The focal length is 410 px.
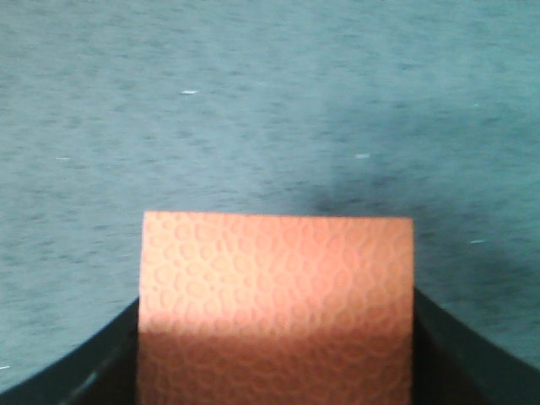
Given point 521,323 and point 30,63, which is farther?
point 30,63

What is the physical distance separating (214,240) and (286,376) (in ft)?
0.101

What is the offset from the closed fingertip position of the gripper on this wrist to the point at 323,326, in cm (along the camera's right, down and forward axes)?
(0.8, -0.5, -3.2)

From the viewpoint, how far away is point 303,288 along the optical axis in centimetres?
8.5

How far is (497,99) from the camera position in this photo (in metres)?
0.221

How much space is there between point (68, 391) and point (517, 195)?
0.214m

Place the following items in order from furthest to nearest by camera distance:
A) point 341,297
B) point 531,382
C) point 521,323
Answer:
point 521,323
point 341,297
point 531,382

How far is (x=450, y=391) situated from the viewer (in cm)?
7.3

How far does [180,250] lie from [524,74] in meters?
0.217

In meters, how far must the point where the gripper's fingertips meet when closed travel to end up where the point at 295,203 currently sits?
0.116

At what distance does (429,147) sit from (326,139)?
0.055m

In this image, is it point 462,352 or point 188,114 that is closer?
point 462,352

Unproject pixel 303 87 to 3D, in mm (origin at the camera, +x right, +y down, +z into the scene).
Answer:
(21, -61, 241)

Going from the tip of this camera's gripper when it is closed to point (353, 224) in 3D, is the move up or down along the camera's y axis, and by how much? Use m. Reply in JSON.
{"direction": "up", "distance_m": 0.025}

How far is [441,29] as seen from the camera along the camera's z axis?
0.765 feet

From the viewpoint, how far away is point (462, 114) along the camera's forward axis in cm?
22.2

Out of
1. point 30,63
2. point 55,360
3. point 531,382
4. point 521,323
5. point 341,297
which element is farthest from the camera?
point 30,63

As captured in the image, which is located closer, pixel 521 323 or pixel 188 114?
pixel 521 323

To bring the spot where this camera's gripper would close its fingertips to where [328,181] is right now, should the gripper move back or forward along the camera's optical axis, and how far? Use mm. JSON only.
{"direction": "forward", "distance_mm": 111}

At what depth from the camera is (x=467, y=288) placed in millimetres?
204

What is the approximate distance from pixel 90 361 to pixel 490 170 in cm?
20.5

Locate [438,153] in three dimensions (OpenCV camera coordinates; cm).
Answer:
(9.0, -2.1, 22.0)

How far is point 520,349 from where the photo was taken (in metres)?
0.194

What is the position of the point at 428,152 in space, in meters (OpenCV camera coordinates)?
(0.085, -0.021, 0.221)

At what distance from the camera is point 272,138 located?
238 mm

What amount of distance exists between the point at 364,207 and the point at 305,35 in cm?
10.9

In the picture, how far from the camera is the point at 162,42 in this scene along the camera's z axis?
0.868 ft
